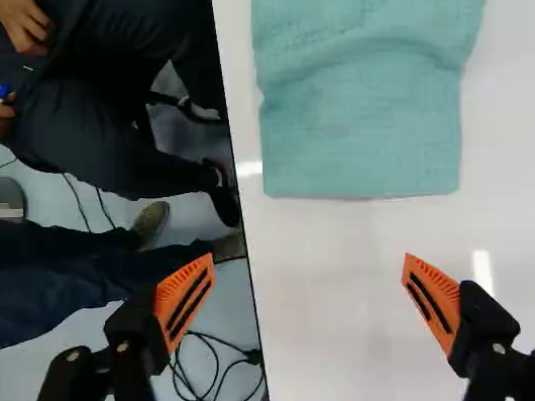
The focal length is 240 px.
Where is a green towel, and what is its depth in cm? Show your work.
Location: (359, 86)
Endpoints: (256, 76), (460, 76)
Apparent size = 460 - 256 = 204 px
Physical size: about 16.6 cm
Depth = focal length * physical size / apparent size = 240 * 16.6 / 204 = 19.5 cm
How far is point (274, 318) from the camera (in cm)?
22.5
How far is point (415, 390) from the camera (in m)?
0.204
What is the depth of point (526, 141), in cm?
19.3
